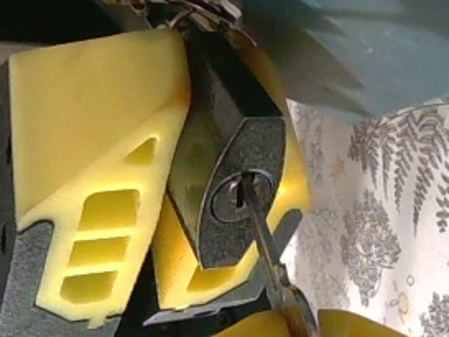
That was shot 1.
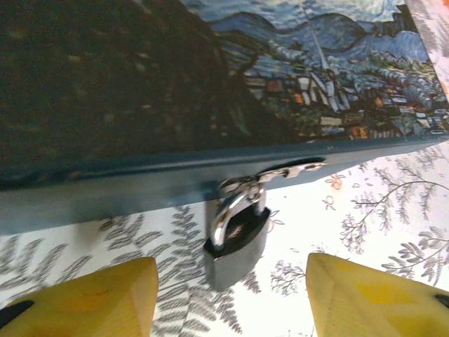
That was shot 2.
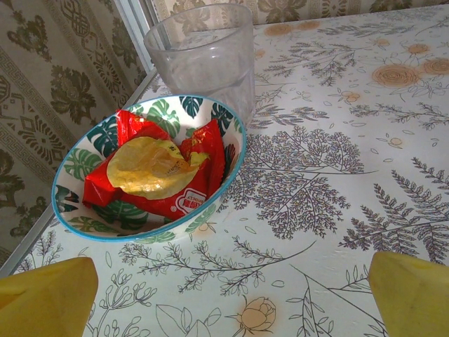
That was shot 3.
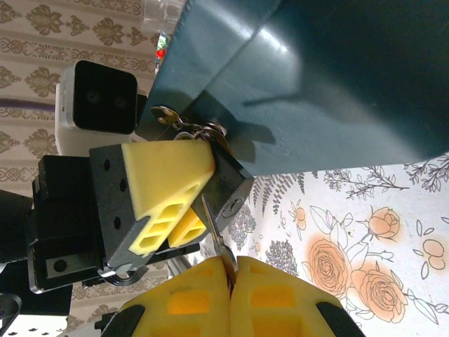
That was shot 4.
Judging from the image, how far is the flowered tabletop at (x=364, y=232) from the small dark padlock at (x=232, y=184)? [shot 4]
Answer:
approx 9.6cm
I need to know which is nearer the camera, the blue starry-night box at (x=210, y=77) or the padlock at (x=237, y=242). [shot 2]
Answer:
Closer: the blue starry-night box
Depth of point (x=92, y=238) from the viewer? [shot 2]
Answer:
It's 10.5cm away.
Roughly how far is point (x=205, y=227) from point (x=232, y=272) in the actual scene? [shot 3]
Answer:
Close to 3.8cm.
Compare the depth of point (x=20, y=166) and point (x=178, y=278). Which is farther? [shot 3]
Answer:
Point (x=20, y=166) is the farther one.
